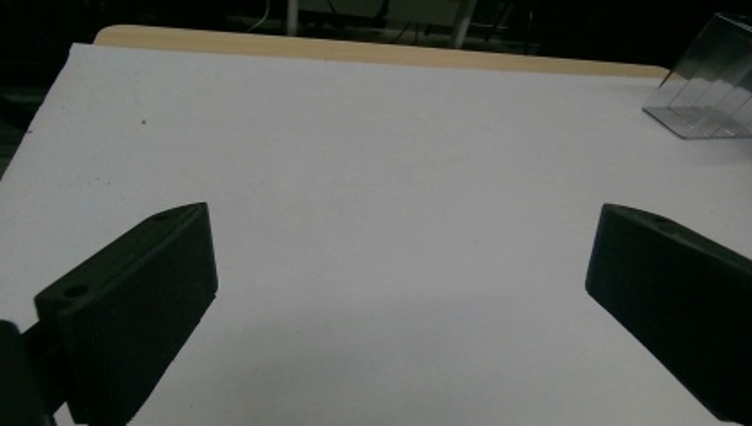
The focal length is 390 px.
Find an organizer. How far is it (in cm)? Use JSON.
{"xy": [705, 98], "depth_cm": 38.0}
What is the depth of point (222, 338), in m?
0.162
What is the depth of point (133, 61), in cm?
29.8
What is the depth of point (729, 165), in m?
0.376
